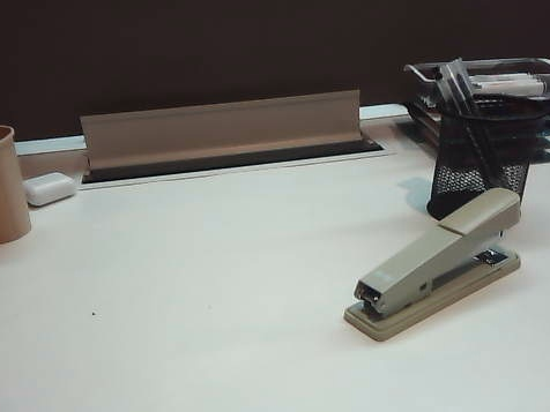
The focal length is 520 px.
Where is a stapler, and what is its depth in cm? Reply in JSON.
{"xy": [455, 260], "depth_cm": 36.8}
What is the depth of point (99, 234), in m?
0.511
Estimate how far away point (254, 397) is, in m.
0.313
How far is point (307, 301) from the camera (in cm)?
39.4
